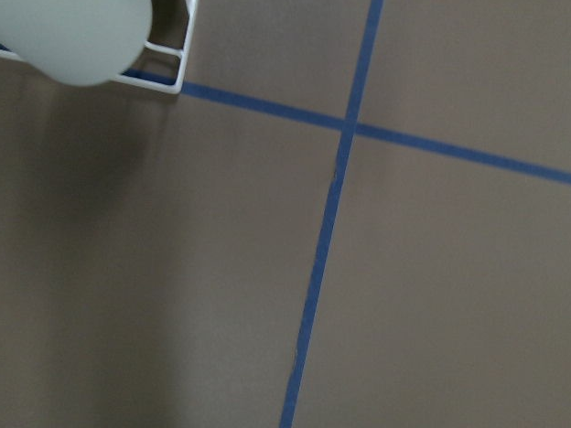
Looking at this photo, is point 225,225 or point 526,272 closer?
point 225,225

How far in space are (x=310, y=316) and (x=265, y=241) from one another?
70mm

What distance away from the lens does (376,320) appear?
341 mm

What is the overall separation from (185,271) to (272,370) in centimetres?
10.4

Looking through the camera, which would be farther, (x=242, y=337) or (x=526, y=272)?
(x=526, y=272)

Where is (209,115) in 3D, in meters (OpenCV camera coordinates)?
(-0.058, -0.074, 0.318)

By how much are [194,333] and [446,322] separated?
20.4cm

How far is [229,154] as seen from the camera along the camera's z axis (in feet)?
1.05

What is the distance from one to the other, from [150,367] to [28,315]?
95mm

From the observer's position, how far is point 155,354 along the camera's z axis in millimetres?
320

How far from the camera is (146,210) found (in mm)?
315

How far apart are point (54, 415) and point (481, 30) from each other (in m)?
0.45

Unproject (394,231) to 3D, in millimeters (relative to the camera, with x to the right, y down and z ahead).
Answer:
(88, 14, 340)

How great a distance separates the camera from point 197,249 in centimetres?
32.1

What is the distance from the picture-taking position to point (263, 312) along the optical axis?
33.0cm

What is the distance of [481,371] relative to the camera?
355 mm

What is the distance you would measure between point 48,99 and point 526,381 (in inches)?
17.43

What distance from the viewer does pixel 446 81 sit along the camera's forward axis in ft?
1.12

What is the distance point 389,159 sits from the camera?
1.108 feet

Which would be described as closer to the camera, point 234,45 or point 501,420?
point 234,45

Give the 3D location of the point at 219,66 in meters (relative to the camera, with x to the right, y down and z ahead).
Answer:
(-0.050, -0.111, 0.317)
